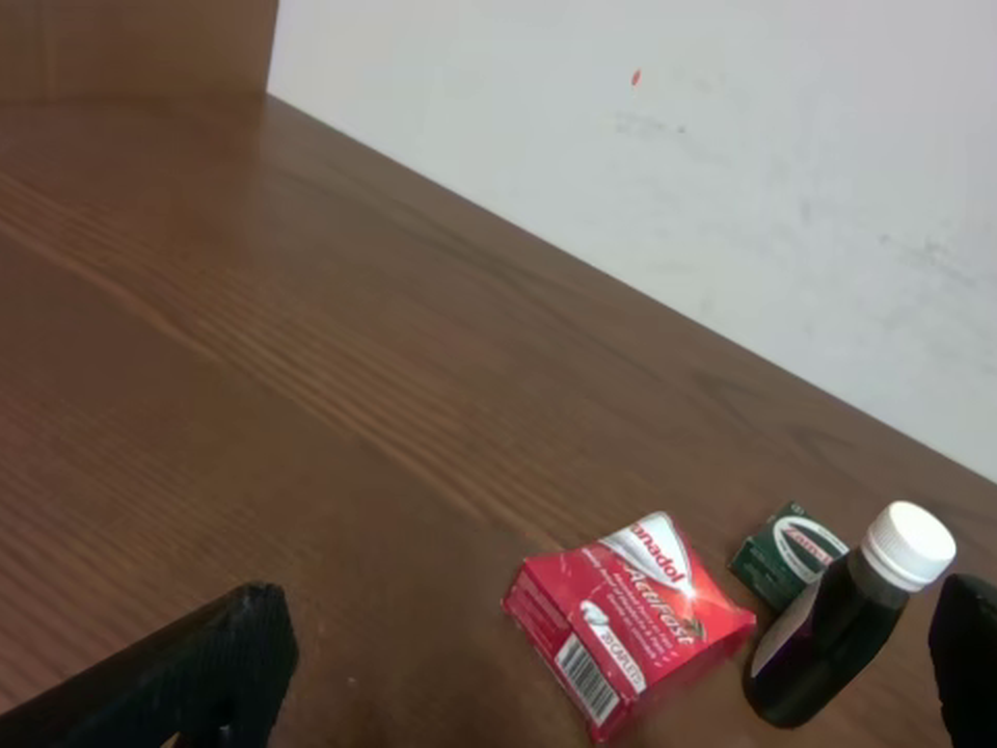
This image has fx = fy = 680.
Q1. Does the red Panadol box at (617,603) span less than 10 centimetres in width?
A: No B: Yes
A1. B

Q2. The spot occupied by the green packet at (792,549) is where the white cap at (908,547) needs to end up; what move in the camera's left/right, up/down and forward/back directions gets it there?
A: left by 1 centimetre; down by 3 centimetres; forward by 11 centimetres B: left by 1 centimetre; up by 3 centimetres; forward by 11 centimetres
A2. A

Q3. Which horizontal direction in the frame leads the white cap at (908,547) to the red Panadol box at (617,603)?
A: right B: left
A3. B

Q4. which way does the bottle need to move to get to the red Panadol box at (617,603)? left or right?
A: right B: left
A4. B

